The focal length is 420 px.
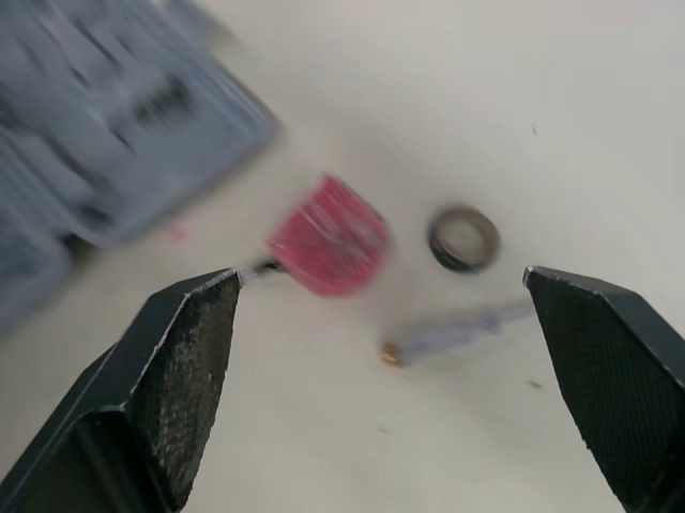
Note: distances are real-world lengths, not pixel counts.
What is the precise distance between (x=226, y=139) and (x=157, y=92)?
0.06m

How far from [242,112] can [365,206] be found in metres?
0.10

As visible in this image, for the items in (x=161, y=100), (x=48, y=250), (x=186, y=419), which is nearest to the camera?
(x=186, y=419)

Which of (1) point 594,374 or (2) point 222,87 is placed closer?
(1) point 594,374

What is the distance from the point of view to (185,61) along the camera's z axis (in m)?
0.27

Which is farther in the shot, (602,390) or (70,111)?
(70,111)

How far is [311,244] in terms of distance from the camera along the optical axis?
23.2 centimetres

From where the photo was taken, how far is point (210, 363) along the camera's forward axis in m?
0.08

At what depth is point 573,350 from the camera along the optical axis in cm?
8.1

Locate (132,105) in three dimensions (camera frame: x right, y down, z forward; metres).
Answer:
(-0.129, -0.093, 0.253)

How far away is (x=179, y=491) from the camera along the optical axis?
0.216 feet

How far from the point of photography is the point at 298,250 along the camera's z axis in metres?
0.23

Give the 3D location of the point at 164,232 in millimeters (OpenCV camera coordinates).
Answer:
(-98, -14, 229)

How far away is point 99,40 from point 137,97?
54 mm

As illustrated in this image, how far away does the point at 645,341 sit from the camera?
0.06 m

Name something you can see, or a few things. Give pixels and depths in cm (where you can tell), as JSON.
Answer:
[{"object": "tape measure", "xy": [331, 236], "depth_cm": 23.7}, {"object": "tape roll", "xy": [462, 236]}]

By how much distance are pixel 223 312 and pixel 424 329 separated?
15.8cm

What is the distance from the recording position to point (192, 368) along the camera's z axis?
71 mm
